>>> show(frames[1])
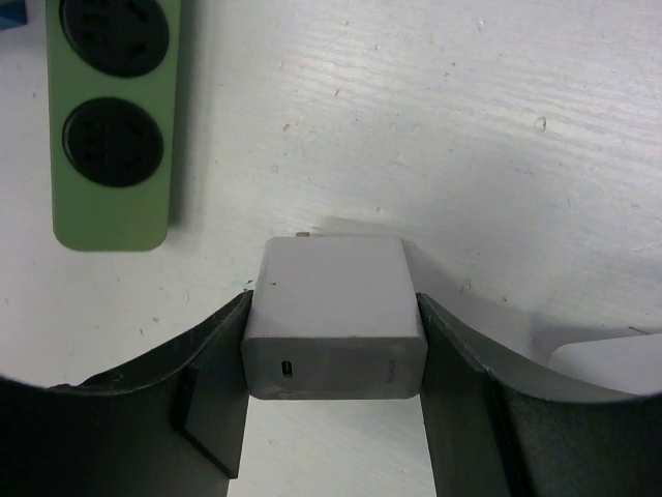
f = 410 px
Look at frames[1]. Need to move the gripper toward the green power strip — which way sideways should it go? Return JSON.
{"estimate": "left"}

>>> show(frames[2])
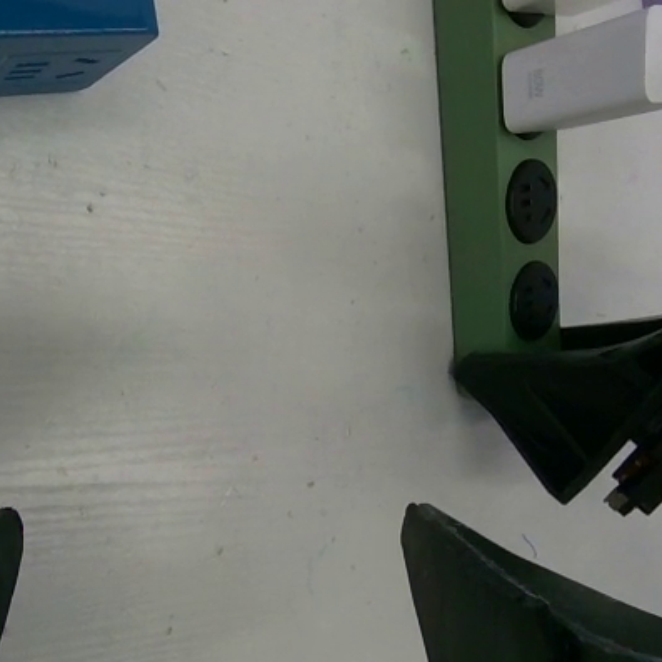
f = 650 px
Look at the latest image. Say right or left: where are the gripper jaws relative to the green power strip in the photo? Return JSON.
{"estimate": "left"}

